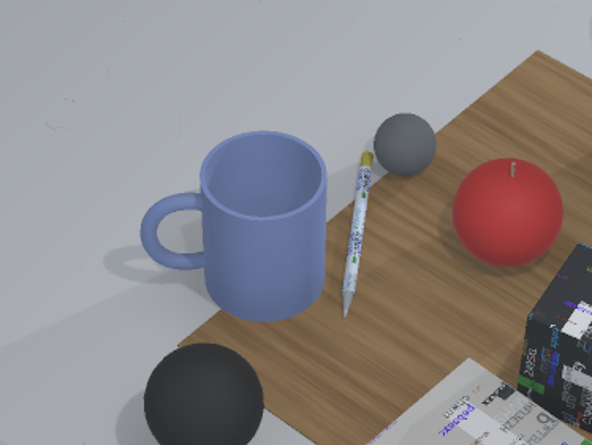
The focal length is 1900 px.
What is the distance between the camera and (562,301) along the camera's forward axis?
1.044 metres

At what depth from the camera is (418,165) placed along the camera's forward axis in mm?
1197

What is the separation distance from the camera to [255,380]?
1.038 m

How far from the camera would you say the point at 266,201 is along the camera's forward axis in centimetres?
115.8

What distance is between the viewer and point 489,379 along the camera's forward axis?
3.556ft

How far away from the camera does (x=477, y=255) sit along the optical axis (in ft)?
3.749

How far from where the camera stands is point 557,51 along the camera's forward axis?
130.3 centimetres

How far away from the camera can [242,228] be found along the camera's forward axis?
107.6 centimetres

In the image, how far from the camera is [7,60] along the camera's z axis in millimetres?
1295
